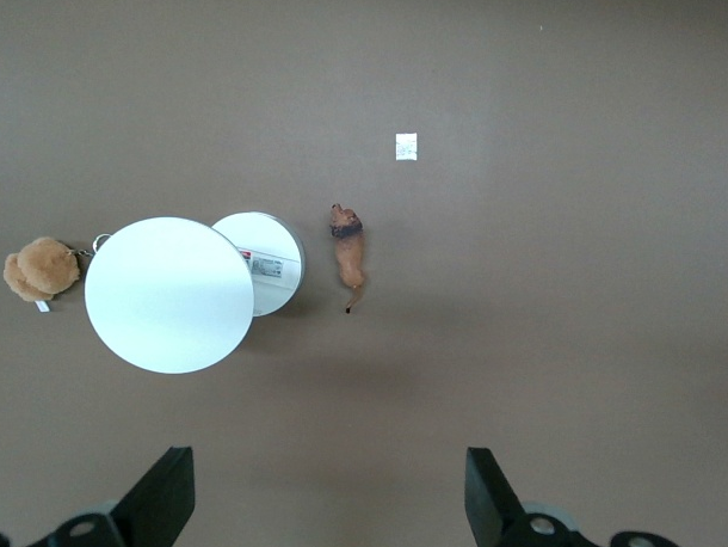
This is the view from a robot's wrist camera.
Estimate the camera's range to the spot at pixel 629,455. In cm, please. around 58.7 centimetres
I'd like the distance from the camera to the spot at pixel 74,256. In cm, please. around 55.0 centimetres
How far is the spot at pixel 283,399 from where the picture was taken? In cm, please. around 57.8 centimetres
